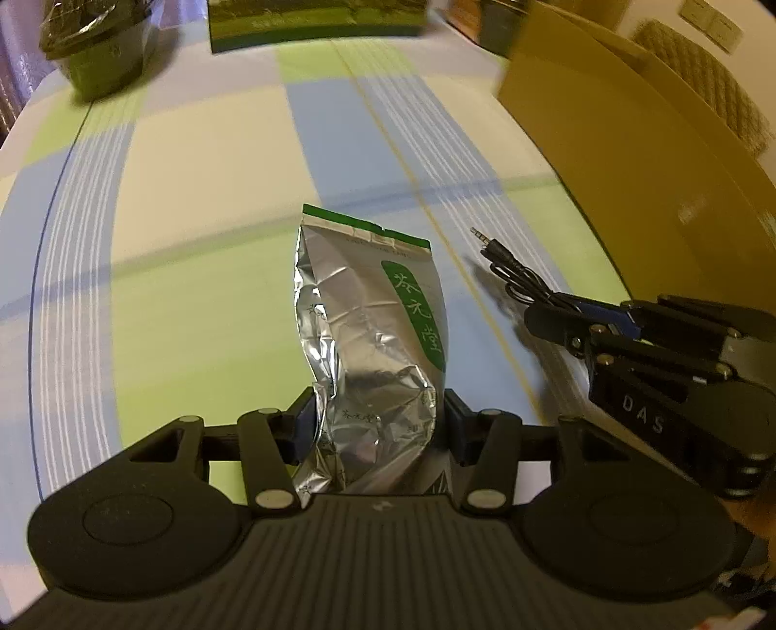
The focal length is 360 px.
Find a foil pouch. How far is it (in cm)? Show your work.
Location: (367, 291)
Endpoints: (305, 354), (445, 354)
Span in pixels = 445 - 305 = 140 px
Actual span ≈ 5.4 cm
Depth = focal length · actual span / span in pixels = 360 · 5.4 / 140 = 13.9 cm
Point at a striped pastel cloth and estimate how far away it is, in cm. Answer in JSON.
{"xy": [152, 206], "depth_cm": 20.5}
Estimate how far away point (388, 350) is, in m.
0.129
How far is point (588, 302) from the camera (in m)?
0.168
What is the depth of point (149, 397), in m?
0.155
